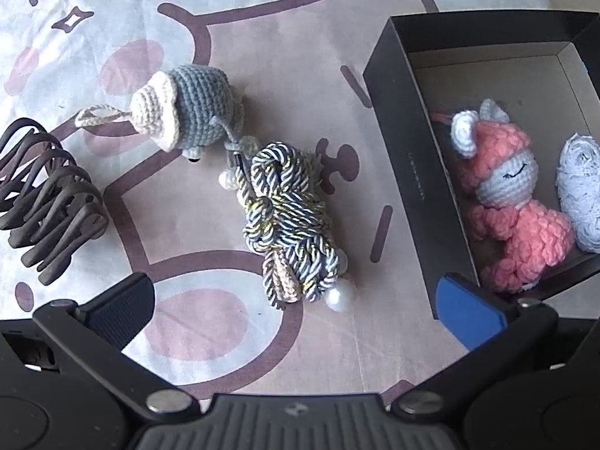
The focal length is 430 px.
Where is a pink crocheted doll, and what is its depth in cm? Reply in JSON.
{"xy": [498, 169], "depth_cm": 23.5}
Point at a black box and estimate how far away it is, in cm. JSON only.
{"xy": [555, 68], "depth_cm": 32.0}
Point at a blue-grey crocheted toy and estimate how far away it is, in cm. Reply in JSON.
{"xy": [189, 107], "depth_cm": 22.7}
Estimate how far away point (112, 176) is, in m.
0.26
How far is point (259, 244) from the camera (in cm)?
22.6
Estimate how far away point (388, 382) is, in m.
0.24
